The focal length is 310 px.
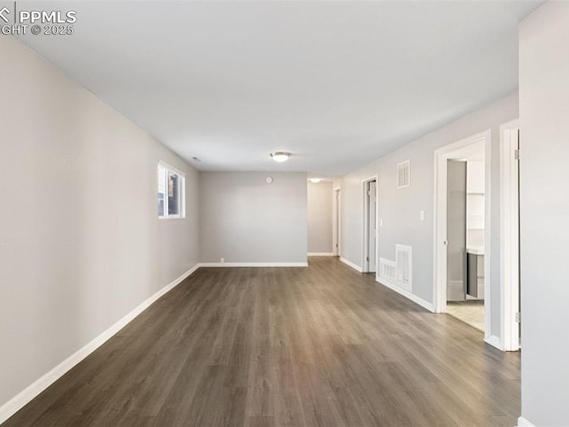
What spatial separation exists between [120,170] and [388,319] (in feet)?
12.0

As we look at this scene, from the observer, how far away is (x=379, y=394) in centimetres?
226

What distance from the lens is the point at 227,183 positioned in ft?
26.4

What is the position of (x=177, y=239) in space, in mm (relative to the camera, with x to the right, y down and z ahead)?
(-2046, 488, 5909)

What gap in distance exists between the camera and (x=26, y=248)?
6.69 ft

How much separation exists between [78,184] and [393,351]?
323cm

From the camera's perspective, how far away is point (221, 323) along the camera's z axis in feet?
12.2

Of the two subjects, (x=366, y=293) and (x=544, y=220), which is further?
(x=366, y=293)

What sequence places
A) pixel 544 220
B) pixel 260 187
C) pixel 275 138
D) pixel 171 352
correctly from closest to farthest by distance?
pixel 544 220 → pixel 171 352 → pixel 275 138 → pixel 260 187

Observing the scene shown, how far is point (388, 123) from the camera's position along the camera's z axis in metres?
3.91

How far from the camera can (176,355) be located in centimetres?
283

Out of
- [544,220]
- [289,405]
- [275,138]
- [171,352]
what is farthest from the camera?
[275,138]

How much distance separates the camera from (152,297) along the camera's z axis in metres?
4.48

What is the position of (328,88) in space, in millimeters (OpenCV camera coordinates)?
(380, -1102, 2792)

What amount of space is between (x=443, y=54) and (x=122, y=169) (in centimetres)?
328

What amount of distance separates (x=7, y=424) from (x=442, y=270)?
4457 mm

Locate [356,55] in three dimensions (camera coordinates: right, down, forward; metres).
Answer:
(0.50, -1.11, 2.23)

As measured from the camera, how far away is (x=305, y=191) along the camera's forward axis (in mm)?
8186

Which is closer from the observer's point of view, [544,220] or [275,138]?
[544,220]

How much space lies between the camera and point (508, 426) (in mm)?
1961

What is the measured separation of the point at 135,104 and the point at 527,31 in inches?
125

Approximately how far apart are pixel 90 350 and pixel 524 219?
353 cm

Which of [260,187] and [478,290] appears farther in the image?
[260,187]
